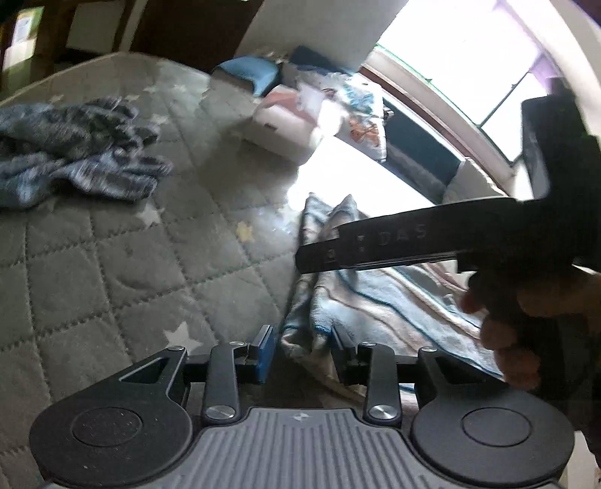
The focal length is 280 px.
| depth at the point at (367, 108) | 1.34 m. |
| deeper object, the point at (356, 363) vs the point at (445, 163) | The point at (445, 163). |
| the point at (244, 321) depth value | 0.18 m. |
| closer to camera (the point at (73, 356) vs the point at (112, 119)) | The point at (73, 356). |
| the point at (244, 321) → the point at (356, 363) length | 0.10 m. |
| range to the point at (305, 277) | 0.22 m. |
